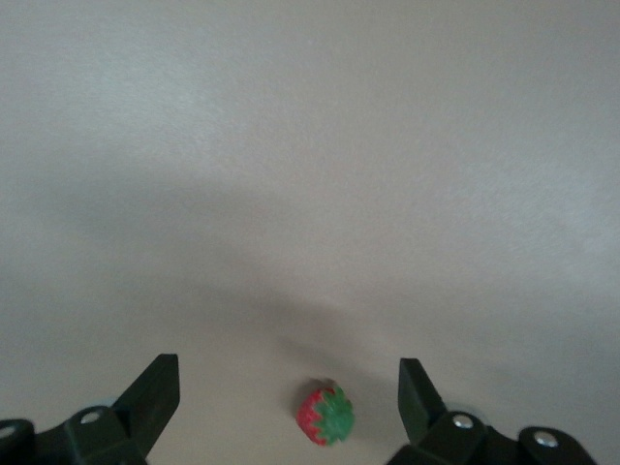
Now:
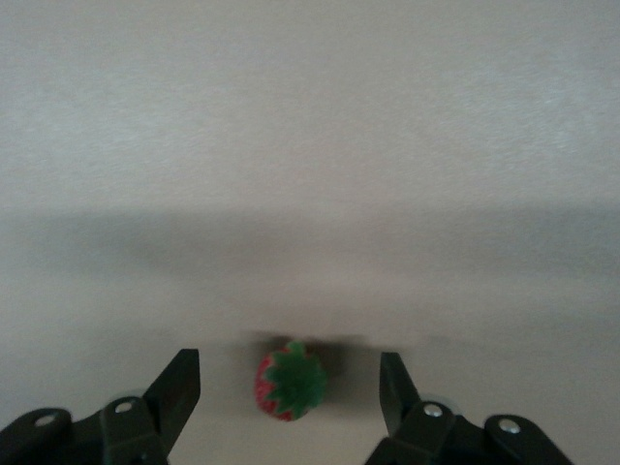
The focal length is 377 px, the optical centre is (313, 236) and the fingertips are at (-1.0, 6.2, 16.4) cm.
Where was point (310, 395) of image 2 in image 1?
[344, 429]
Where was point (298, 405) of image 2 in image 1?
[334, 433]
